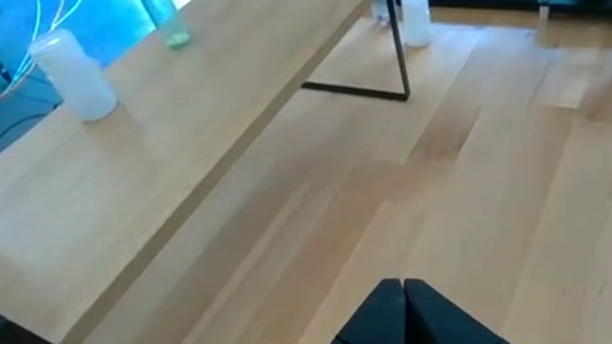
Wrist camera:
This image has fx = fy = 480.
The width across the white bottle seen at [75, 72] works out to 3.6 cm.
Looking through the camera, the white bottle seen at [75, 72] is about 35.4 cm away.
